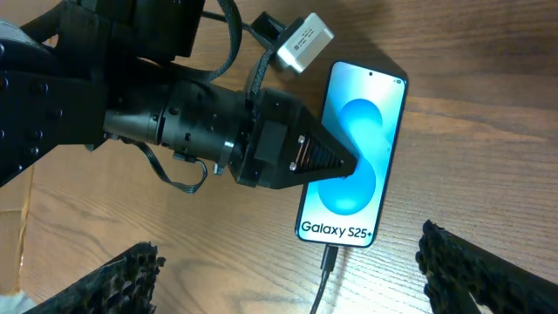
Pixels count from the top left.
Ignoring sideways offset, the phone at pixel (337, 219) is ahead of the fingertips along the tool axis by 13.4cm.
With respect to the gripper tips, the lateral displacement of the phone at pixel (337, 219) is 5.4cm to the right.
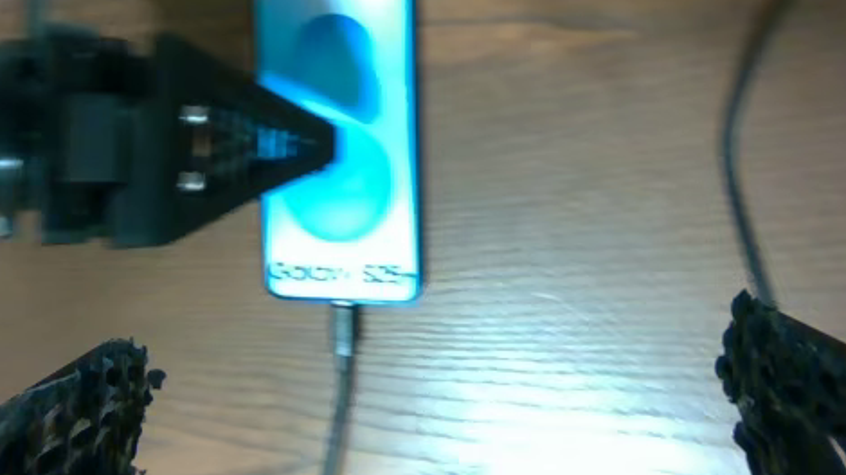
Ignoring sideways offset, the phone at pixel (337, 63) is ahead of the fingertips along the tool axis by 18.7cm.
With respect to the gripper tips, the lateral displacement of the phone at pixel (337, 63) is 3.4cm to the left.
